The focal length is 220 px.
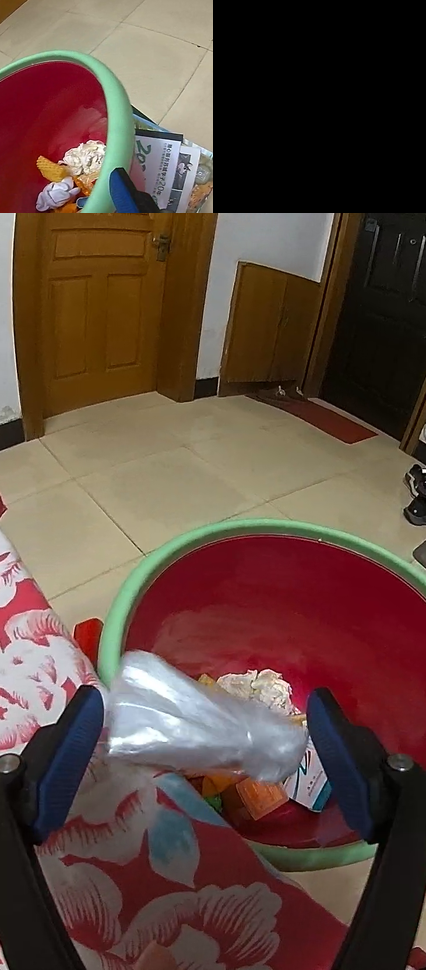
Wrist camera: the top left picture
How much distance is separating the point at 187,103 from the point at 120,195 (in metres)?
0.72

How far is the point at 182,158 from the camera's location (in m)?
0.37

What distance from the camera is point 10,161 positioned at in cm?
32.2

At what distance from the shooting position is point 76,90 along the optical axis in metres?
0.28

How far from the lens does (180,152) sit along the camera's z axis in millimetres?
378

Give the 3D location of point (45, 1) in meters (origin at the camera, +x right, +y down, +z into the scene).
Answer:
(-0.475, -0.909, 1.673)

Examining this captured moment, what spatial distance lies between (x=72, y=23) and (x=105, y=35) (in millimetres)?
306

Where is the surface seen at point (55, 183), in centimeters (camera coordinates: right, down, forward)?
(-8.6, 13.6, 36.0)

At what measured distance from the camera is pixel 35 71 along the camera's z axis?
262 millimetres

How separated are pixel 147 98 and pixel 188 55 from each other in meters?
0.28

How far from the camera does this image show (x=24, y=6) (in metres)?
1.77

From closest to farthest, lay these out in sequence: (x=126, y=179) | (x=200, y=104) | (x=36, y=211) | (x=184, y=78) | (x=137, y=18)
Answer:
(x=126, y=179) → (x=36, y=211) → (x=200, y=104) → (x=184, y=78) → (x=137, y=18)

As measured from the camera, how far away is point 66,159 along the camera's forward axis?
15.76 inches

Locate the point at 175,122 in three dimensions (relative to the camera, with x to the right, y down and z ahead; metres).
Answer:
(0.239, 0.053, 0.723)

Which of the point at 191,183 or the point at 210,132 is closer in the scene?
the point at 191,183

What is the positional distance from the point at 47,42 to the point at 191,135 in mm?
985

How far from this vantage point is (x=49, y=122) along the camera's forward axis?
0.34 meters

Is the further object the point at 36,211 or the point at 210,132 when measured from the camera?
the point at 210,132

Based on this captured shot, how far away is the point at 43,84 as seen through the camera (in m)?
0.28

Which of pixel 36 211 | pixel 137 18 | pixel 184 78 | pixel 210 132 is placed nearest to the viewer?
pixel 36 211

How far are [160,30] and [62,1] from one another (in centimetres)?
91.0

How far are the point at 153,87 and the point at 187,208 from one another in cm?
56.7
